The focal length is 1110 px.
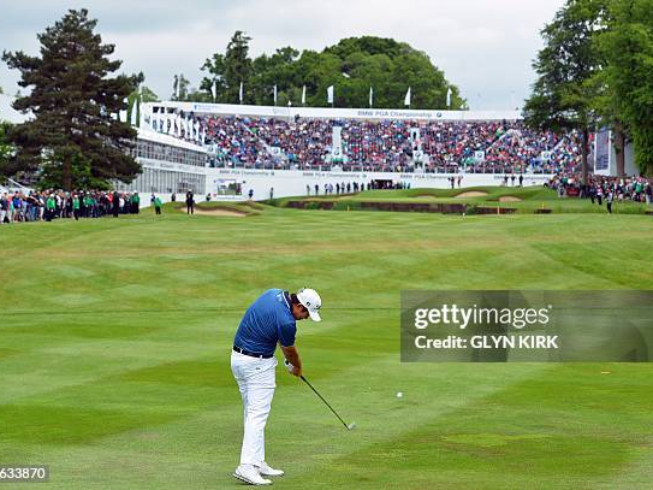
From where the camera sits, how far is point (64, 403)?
19.0 m

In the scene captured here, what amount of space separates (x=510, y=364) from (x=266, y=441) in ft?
33.5

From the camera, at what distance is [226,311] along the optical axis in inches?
1582

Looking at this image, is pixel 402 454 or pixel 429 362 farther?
pixel 429 362

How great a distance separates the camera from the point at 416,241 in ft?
193

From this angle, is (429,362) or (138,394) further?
(429,362)

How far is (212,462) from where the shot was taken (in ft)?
47.7

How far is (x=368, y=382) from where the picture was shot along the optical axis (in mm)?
22088

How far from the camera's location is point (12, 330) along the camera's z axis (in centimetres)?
3152

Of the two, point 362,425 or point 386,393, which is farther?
point 386,393

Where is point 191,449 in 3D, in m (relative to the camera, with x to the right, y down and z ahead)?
(-1.86, 2.83, 15.36)

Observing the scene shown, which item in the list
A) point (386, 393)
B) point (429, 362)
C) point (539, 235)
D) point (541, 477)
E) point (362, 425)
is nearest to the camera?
point (541, 477)

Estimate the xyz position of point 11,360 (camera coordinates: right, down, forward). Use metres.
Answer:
(-6.93, 2.54, 24.44)

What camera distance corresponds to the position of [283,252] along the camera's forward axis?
54.2m

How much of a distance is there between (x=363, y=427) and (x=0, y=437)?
17.7 feet

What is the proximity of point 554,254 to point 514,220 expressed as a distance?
15.2 m

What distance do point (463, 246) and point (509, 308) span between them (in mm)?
31106

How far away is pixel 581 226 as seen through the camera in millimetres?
63305

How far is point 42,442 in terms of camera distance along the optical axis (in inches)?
616

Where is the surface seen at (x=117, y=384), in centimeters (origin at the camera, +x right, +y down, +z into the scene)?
(-401, 267, 2128)

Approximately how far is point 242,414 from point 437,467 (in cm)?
476

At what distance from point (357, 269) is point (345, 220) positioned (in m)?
24.7

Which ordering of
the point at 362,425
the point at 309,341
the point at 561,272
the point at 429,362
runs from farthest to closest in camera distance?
the point at 561,272 → the point at 309,341 → the point at 429,362 → the point at 362,425
